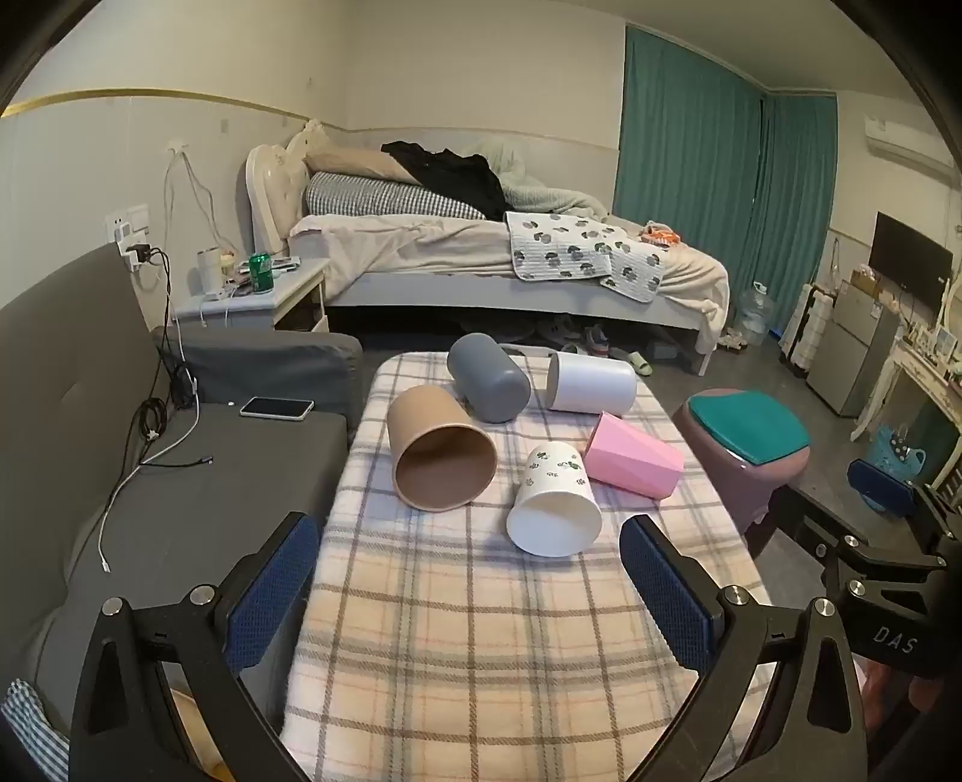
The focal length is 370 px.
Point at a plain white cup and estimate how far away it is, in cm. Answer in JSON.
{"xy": [593, 382], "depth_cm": 41.5}
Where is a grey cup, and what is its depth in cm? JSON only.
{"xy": [487, 376], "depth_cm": 39.8}
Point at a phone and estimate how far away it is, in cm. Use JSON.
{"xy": [277, 408], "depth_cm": 73.7}
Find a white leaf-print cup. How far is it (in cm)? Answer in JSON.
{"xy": [554, 500], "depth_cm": 25.7}
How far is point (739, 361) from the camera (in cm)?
190.7
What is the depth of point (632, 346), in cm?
178.1
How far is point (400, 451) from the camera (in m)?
0.276
